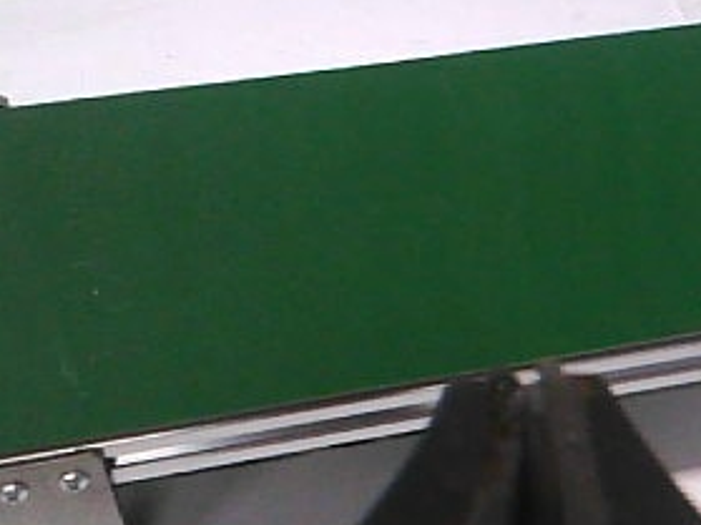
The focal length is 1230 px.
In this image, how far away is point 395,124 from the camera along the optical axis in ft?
1.445

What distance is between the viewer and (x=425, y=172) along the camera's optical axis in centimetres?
42.2

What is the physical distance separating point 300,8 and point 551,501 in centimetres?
53.4

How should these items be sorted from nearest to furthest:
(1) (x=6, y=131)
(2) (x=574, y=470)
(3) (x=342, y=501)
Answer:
(2) (x=574, y=470) → (3) (x=342, y=501) → (1) (x=6, y=131)

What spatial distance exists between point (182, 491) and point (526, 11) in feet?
0.969

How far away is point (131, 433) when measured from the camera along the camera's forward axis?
359 millimetres

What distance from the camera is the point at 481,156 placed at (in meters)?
0.426

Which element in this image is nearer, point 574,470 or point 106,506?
point 574,470

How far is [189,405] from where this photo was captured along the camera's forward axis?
1.189 ft

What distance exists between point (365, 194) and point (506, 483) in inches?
12.80

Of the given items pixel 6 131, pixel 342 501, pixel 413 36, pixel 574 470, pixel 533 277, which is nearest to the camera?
pixel 574 470

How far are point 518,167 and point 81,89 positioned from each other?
23.7cm

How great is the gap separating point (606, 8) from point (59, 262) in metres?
0.313

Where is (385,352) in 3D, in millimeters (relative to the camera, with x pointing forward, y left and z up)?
(370, -11, -27)

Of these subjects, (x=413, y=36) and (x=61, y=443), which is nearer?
(x=61, y=443)

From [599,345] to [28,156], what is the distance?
8.13 inches

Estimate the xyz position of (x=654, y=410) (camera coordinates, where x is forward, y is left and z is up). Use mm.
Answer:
(433, -107, -53)

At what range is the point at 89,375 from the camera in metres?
0.373

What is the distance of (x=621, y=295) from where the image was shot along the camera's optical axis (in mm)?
378

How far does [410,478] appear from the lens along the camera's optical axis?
3.72 inches

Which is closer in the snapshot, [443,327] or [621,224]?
[443,327]

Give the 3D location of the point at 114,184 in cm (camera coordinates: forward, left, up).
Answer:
(42.9, 7.8, 2.6)

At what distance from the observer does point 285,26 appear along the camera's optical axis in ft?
1.962
